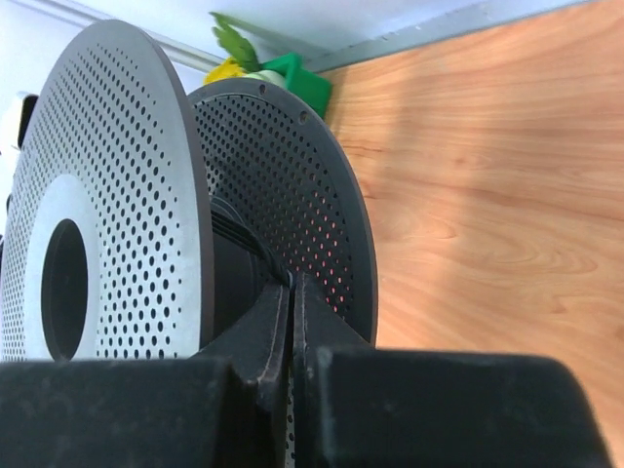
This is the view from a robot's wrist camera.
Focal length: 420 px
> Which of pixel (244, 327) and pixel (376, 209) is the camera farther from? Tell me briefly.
Pixel (376, 209), it's more distant.
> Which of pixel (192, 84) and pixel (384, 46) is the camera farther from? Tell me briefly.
Pixel (192, 84), it's more distant.
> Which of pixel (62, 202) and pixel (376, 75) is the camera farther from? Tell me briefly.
Pixel (376, 75), it's more distant.
